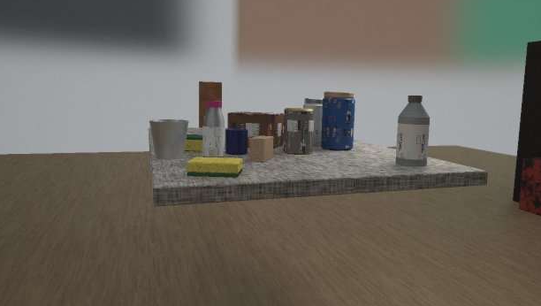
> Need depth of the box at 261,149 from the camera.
33.7 in
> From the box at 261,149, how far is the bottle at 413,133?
12.6 in
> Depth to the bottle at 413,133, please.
32.9 in
